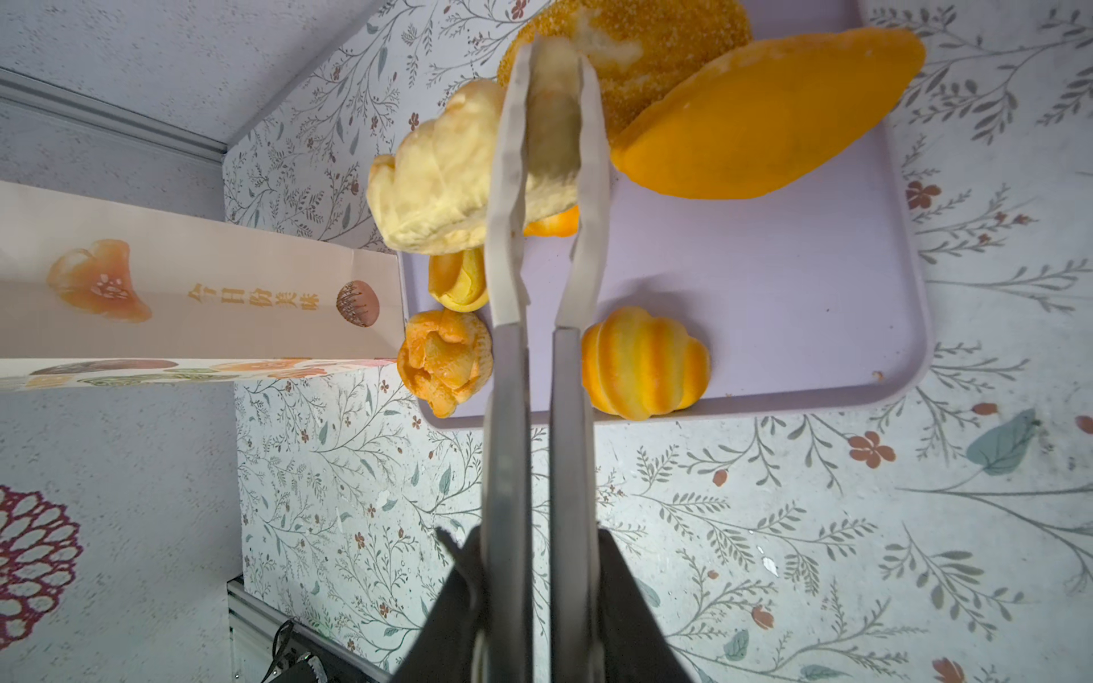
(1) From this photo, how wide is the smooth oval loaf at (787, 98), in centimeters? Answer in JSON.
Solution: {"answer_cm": 6.9}
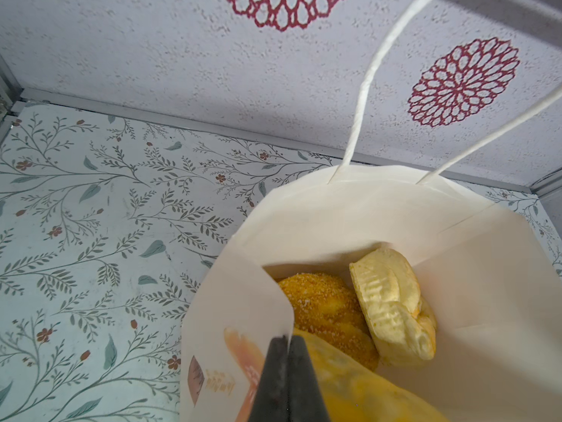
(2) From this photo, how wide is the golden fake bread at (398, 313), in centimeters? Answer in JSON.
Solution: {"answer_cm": 4.3}
